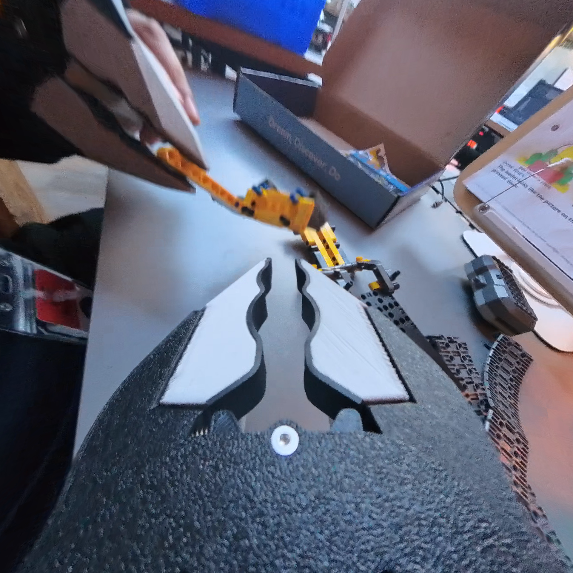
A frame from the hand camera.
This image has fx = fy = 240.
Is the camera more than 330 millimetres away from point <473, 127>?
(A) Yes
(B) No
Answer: A
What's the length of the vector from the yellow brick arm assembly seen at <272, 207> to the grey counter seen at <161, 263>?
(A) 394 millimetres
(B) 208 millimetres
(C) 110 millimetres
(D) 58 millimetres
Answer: C
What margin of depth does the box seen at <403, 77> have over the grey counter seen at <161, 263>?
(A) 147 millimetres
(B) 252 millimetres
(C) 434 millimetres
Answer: B
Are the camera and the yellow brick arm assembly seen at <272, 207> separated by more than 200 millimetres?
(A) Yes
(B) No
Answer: B
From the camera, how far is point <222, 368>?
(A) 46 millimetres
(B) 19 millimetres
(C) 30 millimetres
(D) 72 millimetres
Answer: D
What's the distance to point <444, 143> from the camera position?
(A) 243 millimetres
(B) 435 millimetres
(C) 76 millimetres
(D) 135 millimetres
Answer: B
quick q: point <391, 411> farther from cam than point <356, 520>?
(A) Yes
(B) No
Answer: A
